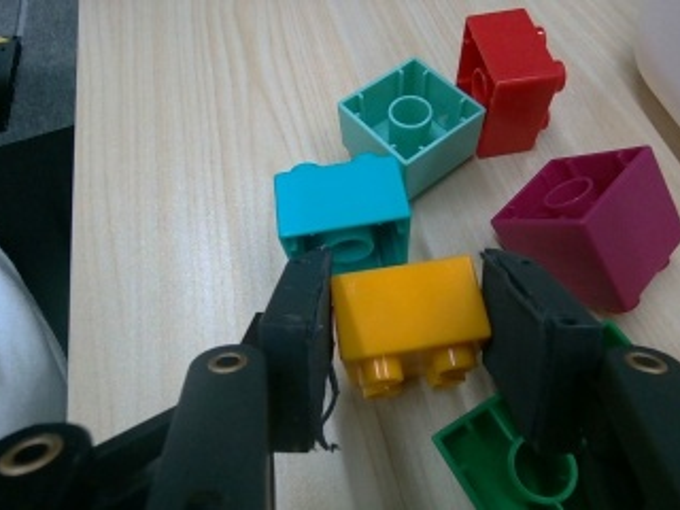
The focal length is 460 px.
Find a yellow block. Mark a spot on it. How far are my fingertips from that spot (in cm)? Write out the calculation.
Where the fingertips would meet: at (403, 280), depth ≈ 11.2 cm
Yellow block: at (406, 313), depth ≈ 8.7 cm
Ahead = object depth − fingertip depth = 8.7 − 11.2 = -2.5 cm
Right of the fingertips ≈ -0.1 cm
Down from the fingertips ≈ 0.5 cm
Straight-line distance = √(ahead² + right² + down²) = √((-2.5)² + (-0.1)² + 0.5²) = 2.6 cm
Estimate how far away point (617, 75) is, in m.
0.170
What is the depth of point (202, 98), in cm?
17.3
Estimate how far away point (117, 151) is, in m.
0.162
